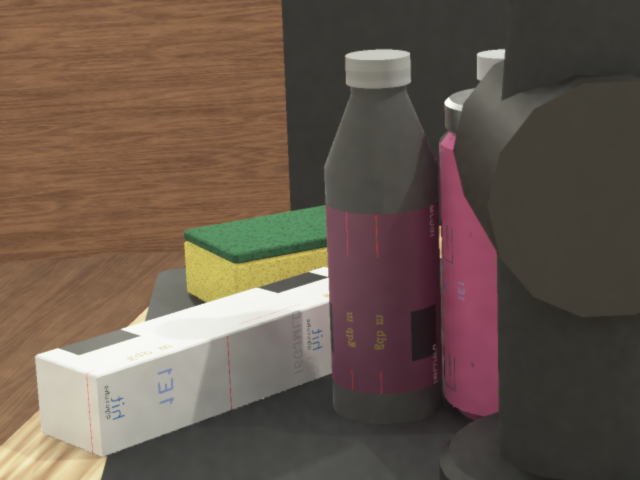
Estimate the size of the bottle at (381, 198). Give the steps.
Actual span ≈ 17.5 cm
Endpoints: (377, 50), (388, 423)
Apparent span = √((388 - 377)² + (423 - 50)²) = 373 px
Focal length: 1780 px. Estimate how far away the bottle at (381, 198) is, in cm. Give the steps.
Depth = focal length · actual span / apparent span = 1780 · 17.5 / 373 = 83.5 cm
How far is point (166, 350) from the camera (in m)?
0.83
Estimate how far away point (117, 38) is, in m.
4.24
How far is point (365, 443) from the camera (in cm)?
81.8
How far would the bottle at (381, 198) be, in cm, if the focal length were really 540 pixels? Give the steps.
Depth = focal length · actual span / apparent span = 540 · 17.5 / 373 = 25.3 cm
